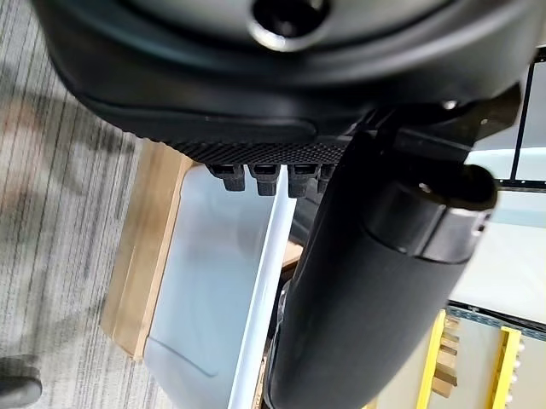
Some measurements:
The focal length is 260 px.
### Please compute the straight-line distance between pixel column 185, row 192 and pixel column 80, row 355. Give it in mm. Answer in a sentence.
As the crow flies, pixel column 185, row 192 to pixel column 80, row 355 is 453 millimetres.

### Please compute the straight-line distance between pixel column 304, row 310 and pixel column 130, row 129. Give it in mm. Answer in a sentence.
As the crow flies, pixel column 304, row 310 to pixel column 130, row 129 is 75 millimetres.

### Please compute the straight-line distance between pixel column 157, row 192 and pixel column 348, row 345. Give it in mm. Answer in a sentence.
As the crow flies, pixel column 157, row 192 to pixel column 348, row 345 is 676 millimetres.

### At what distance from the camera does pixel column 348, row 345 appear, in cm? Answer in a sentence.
The estimated depth of pixel column 348, row 345 from the camera is 8.5 centimetres.

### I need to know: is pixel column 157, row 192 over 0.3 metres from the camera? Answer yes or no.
yes

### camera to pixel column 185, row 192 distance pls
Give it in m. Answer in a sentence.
The distance between the lens and pixel column 185, row 192 is 0.603 metres.

